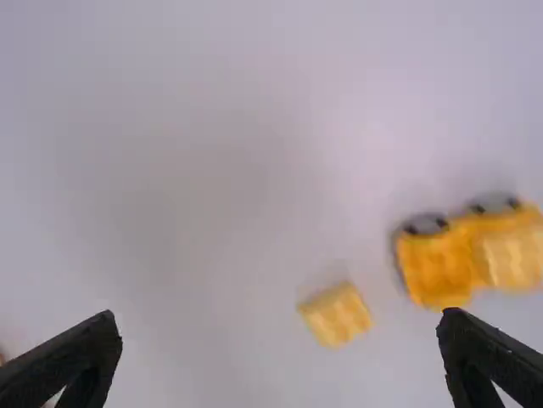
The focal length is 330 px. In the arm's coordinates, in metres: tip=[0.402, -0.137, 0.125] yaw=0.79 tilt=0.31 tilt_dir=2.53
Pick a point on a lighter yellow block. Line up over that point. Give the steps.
Lighter yellow block: at (510, 257)
Where the gripper would land: (290, 224)
Offset right in the image ≈ 0.139 m
Offset up in the image ≈ -0.014 m
Image right, in the arm's axes = (cos(yaw), sin(yaw)) = (cos(0.79), sin(0.79)) = (0.704, 0.710)
Image up, in the arm's axes = (-sin(yaw), cos(yaw)) = (-0.710, 0.704)
Move = offset right × image right + offset up × image up = 0.139 × (0.704, 0.710) + (-0.014) × (-0.710, 0.704) = (0.108, 0.089) m
New position = tip + move = (0.402, -0.137) + (0.108, 0.089) = (0.510, -0.048) m
Distance to move = √(0.108² + 0.089²) = 0.140 m
Already lined up (within 0.02 m)? 0.140 ≥ 0.02, so no
